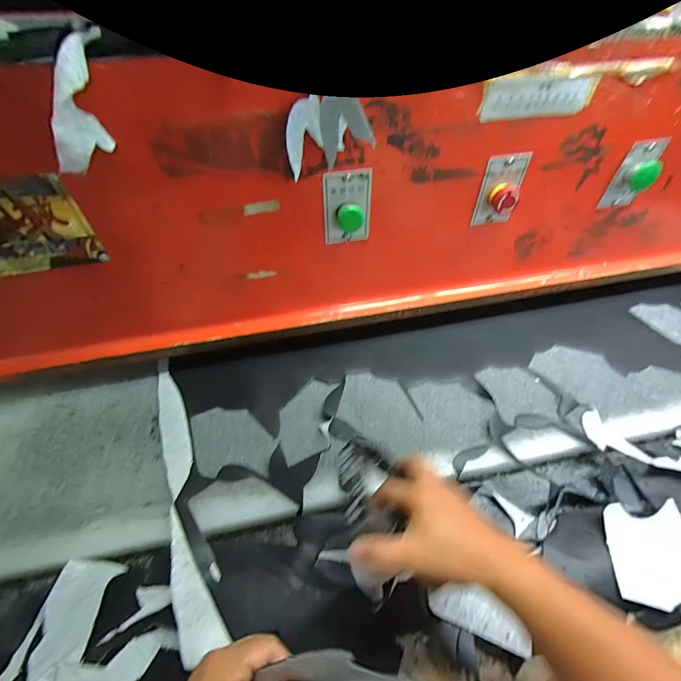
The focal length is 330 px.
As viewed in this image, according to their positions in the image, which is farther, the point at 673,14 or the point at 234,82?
the point at 673,14

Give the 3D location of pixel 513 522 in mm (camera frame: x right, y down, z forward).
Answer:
(224, 235, 429)

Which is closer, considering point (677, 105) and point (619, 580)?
point (619, 580)

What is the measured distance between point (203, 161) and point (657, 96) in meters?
0.543

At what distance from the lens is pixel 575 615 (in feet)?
0.787

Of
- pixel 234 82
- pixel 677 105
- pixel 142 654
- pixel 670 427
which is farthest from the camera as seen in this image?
pixel 670 427

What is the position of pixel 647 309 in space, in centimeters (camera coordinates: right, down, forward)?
(58.5, -6.0, 63.4)

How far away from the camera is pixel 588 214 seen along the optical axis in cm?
51.5

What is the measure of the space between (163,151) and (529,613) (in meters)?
0.514

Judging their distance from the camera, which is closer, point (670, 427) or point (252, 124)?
point (252, 124)

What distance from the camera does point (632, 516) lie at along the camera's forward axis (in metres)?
0.419

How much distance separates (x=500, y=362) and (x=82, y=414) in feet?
2.289

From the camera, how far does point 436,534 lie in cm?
28.9

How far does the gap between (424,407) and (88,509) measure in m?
0.459

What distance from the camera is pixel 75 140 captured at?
0.883 ft

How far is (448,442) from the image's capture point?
469mm

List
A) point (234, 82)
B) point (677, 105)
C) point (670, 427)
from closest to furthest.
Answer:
point (234, 82), point (677, 105), point (670, 427)

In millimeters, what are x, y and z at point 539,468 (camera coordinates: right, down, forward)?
(285, 183, 477)

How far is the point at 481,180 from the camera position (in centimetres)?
43.4

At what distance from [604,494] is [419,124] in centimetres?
53.1

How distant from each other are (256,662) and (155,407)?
0.351m

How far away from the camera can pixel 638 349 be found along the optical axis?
577 millimetres

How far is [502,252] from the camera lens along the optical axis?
21.14 inches
